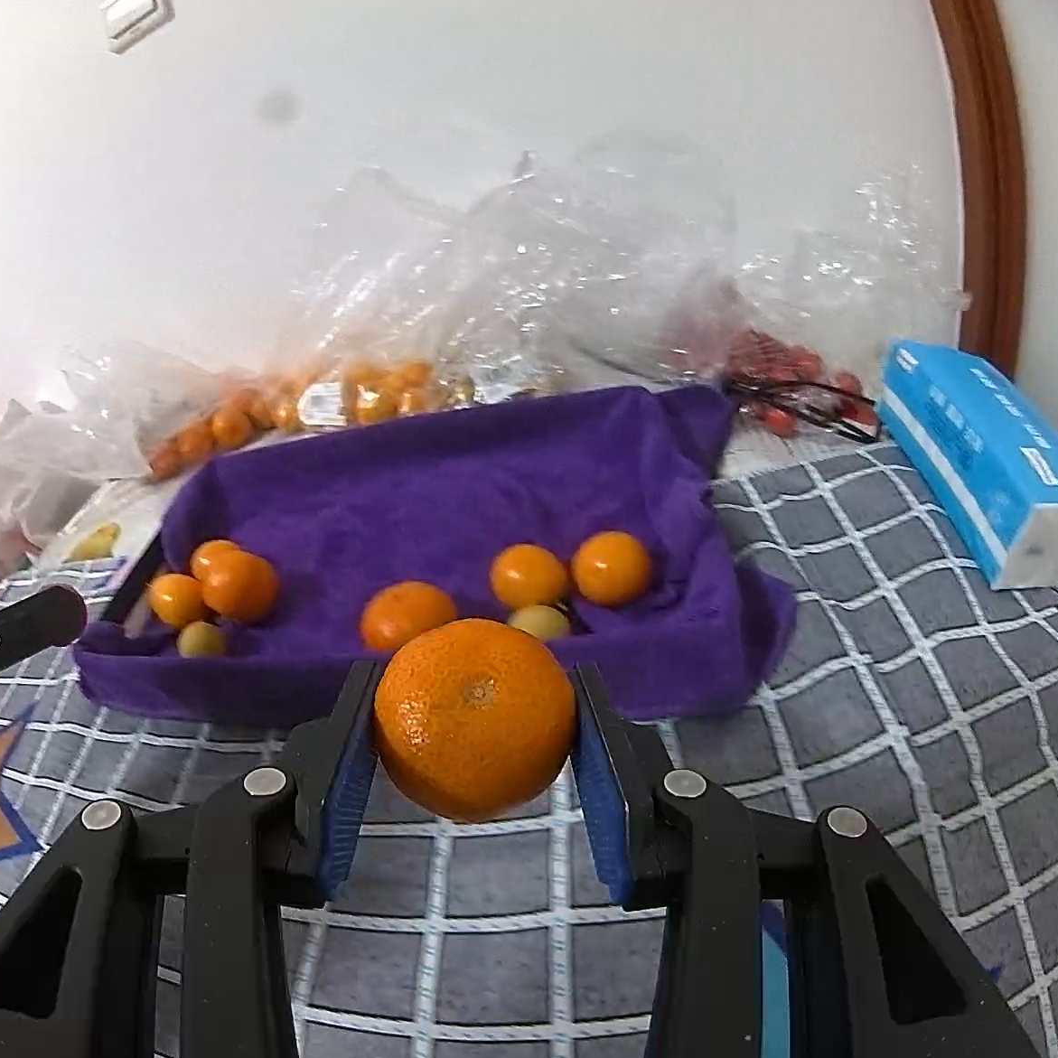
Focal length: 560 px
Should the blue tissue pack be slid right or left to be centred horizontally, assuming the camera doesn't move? left
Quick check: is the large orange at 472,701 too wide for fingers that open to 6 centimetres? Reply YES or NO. NO
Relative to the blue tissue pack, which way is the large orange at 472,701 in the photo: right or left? left
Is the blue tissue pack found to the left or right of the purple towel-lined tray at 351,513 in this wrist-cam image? right
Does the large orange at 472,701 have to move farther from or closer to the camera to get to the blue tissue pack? farther
